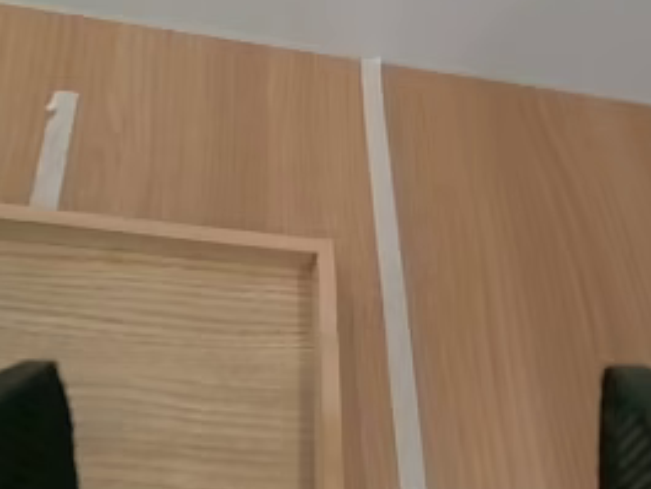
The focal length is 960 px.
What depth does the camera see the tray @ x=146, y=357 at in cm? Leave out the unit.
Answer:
41.3
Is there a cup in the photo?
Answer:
No, there is no cup in the photo.
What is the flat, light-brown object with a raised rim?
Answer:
A wooden tray
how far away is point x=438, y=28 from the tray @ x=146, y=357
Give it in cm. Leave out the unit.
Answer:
25.7
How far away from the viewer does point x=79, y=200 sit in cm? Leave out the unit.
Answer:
46.1
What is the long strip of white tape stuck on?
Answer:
It is stuck on the wood-grain surface.
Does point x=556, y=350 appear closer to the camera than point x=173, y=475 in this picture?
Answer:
No.
